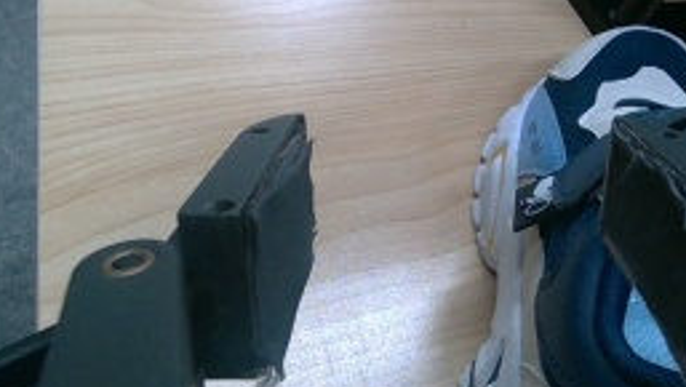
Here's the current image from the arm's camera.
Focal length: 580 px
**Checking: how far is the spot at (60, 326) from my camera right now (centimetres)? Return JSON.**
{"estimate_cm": 6.7}

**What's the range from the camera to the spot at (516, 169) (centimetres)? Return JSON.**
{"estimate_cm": 19.0}

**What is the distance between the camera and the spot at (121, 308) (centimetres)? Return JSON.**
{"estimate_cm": 6.9}

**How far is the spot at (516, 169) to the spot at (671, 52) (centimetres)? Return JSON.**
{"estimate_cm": 9.1}

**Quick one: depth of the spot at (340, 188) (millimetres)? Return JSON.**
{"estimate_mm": 218}

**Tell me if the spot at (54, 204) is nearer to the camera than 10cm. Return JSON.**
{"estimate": false}

